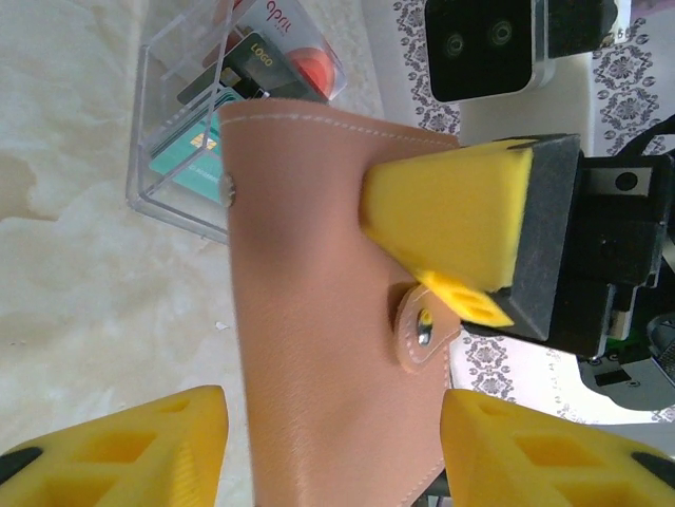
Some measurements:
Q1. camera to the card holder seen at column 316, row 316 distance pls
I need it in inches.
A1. 3.4 inches

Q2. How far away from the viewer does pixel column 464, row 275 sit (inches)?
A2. 3.7 inches

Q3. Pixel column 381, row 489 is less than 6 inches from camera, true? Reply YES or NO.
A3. YES

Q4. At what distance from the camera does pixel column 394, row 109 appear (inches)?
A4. 28.8 inches

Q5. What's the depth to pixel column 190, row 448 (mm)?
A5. 72 millimetres

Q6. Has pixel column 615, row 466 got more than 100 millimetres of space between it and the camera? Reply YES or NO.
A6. NO

